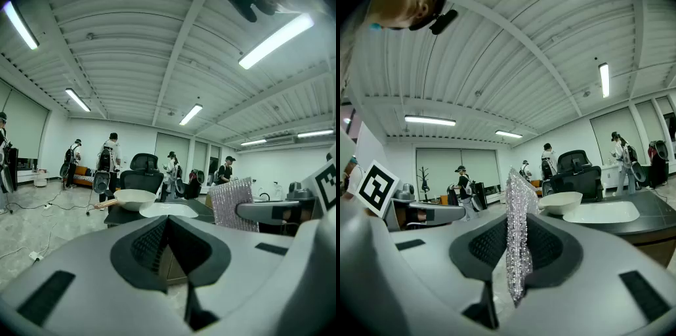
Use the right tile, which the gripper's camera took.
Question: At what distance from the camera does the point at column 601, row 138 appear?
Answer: It's roughly 2.41 m from the lens.

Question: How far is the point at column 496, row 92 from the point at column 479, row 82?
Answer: Approximately 0.44 m.

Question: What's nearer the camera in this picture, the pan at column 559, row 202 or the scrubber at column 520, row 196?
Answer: The scrubber is in front.

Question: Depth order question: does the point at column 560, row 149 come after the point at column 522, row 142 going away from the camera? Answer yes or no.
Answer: No.

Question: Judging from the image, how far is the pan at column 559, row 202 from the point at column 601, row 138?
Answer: Roughly 3.45 m.

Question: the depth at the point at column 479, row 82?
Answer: Somewhere near 1.51 m.

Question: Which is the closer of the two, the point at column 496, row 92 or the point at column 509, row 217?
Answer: The point at column 509, row 217 is nearer.

